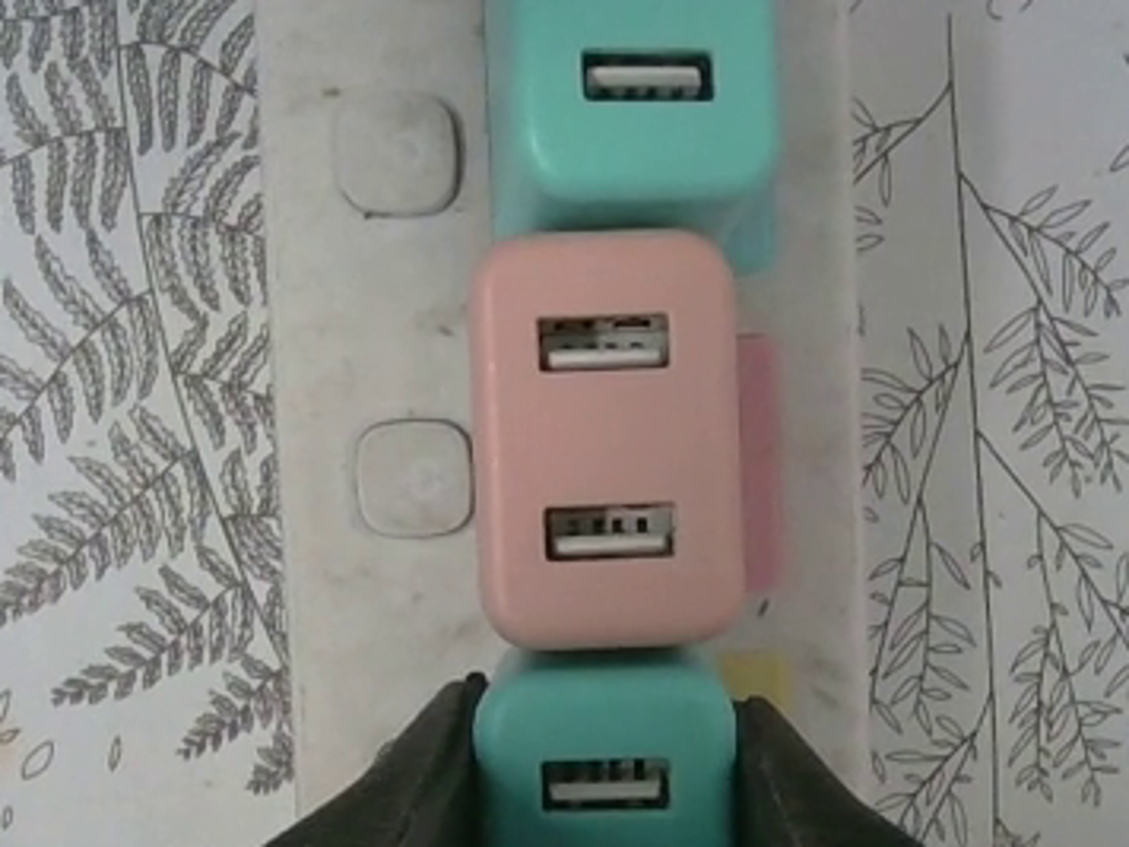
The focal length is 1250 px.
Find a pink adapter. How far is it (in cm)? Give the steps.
Location: (604, 328)
Edge pixels: (602, 232), (615, 647)
Size in pixels = sqrt((615 - 602)**2 + (647 - 232)**2) = 415 px
Real size ~ 3.9 cm
Depth = focal length * real size / size in pixels = 1250 * 3.9 / 415 = 11.7 cm
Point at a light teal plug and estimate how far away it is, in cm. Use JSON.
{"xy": [604, 753], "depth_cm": 11.9}
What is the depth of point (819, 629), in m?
0.166
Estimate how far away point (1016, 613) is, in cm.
19.9
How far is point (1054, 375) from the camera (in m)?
0.197
